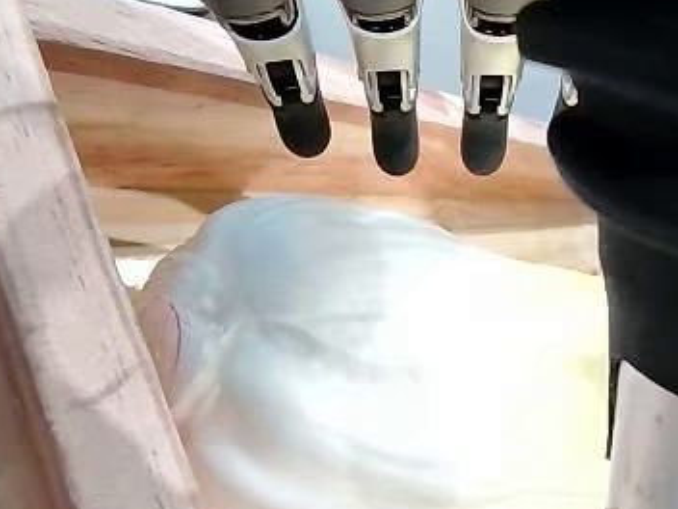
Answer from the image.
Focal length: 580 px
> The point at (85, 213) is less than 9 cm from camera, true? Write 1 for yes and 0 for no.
0
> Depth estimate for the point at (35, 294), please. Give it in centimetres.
10.0 cm
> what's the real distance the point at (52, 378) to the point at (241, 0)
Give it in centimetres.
7.3 cm
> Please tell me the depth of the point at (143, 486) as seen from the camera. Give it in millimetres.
94 mm
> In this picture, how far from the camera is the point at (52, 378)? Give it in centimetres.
9.6 cm
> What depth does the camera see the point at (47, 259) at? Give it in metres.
0.103 m
